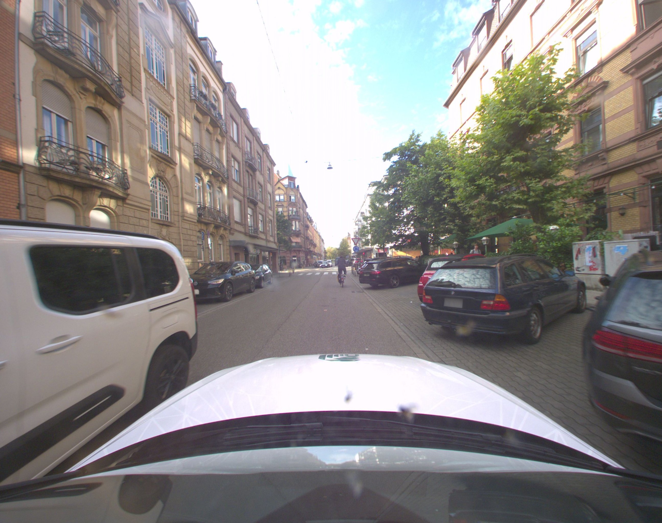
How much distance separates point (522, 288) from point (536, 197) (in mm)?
8163

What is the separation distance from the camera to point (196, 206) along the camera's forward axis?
1521cm

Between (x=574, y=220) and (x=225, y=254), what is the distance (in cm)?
2008

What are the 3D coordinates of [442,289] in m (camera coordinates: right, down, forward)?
(1.88, 0.52, 4.33)

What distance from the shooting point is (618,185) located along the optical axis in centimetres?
1015

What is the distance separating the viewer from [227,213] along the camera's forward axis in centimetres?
1957

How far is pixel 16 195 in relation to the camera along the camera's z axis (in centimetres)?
651

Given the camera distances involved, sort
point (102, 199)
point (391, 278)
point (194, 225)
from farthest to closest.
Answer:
point (194, 225) → point (391, 278) → point (102, 199)

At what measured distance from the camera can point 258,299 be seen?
1014cm

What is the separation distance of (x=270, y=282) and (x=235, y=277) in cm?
675

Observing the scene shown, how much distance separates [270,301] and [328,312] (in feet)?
11.0

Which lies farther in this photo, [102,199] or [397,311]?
[102,199]

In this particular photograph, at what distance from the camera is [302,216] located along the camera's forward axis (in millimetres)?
66682

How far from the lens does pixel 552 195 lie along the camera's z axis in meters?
9.58

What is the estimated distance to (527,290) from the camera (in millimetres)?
4094

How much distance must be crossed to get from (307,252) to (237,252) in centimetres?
5107

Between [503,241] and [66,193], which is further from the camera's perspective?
[503,241]

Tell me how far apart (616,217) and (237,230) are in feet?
74.4

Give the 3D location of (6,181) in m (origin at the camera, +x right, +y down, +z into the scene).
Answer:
(-8.44, -2.00, 6.36)

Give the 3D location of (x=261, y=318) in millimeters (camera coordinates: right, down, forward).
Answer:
(-1991, 1566, 6689)

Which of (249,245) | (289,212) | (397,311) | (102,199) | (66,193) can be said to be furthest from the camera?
(289,212)

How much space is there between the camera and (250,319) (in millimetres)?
6583

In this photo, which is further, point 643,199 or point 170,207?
point 170,207
